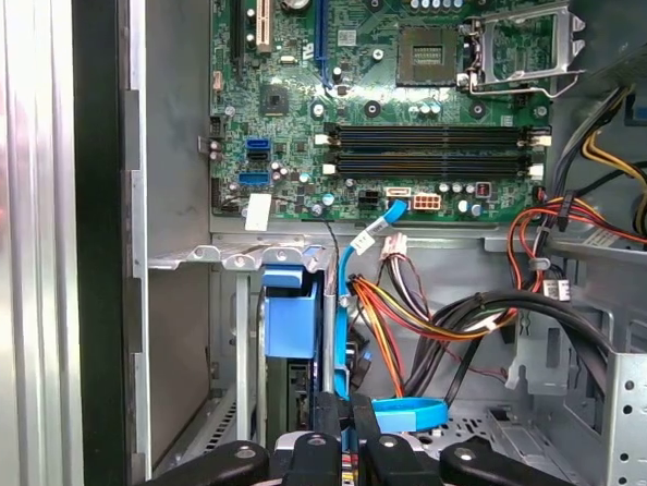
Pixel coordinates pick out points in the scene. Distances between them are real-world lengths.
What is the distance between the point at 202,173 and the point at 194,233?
0.149ft

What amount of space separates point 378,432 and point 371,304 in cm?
16.1

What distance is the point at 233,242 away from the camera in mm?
338

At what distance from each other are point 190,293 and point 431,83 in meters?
0.227

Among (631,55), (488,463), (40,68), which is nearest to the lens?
(488,463)

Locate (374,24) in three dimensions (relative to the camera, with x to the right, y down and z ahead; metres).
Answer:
(0.037, -0.158, 0.312)

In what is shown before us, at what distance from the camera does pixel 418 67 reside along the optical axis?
0.310 metres

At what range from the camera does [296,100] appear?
1.045 feet

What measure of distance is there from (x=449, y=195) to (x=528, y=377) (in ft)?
0.437

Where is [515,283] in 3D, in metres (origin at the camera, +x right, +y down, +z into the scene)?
(0.134, 0.029, 0.303)

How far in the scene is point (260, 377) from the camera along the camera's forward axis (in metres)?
0.193

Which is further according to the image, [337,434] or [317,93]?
[317,93]

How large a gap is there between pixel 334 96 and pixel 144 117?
17.4 cm

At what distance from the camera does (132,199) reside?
17.5 centimetres

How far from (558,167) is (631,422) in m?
0.185

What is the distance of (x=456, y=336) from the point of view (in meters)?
0.265

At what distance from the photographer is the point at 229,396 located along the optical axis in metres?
0.321

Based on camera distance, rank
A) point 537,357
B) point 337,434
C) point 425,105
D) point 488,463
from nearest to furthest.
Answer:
point 488,463 → point 337,434 → point 537,357 → point 425,105

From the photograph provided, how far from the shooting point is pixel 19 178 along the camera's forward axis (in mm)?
353

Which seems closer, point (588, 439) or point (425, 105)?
point (588, 439)

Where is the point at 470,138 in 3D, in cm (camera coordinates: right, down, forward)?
(10.4, -7.4, 30.8)

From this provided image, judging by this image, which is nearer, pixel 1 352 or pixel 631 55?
pixel 631 55

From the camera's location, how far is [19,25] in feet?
1.129
